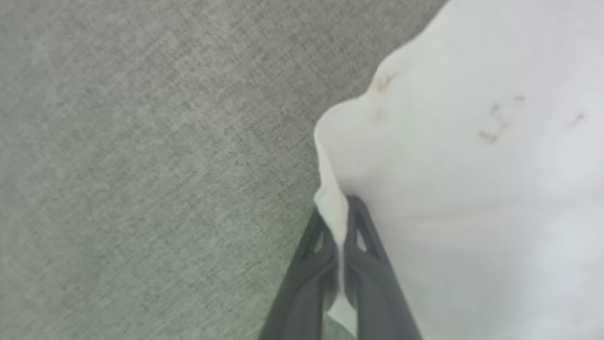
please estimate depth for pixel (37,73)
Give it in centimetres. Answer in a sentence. That's 11.5 cm.
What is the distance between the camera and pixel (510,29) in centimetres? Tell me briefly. Around 8.4 cm.
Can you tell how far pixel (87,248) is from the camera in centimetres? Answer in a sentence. It's 11.5 cm away.
